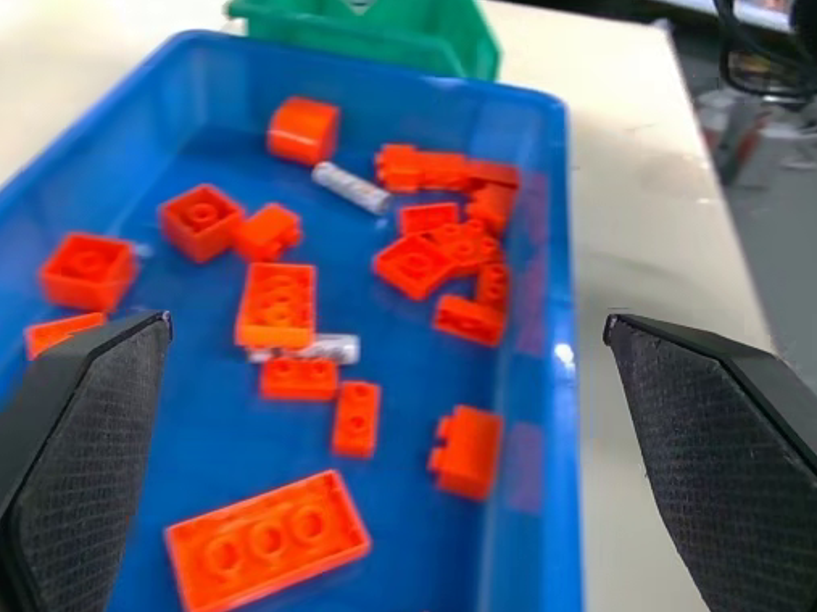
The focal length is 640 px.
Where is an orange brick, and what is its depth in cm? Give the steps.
Position in the image: (463, 464)
Opposite edges: (456, 493), (478, 409)
Span in pixels = √((478 - 456)² + (493 - 409)²) = 87 px
Real span ≈ 3.3 cm
Depth = focal length · real span / span in pixels = 640 · 3.3 / 87 = 24.3 cm
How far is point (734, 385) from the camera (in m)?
0.069
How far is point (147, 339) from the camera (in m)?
0.091
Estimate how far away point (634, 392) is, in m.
0.092
